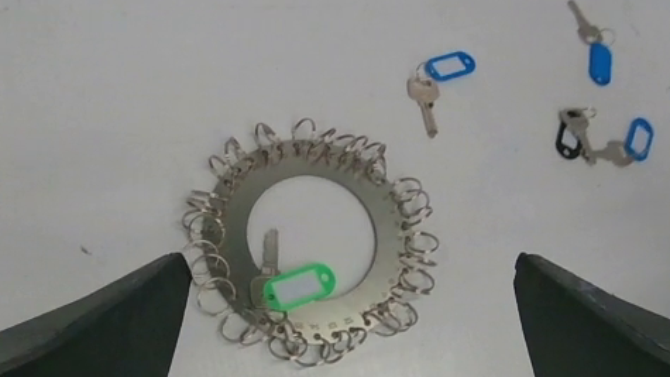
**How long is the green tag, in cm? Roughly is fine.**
5

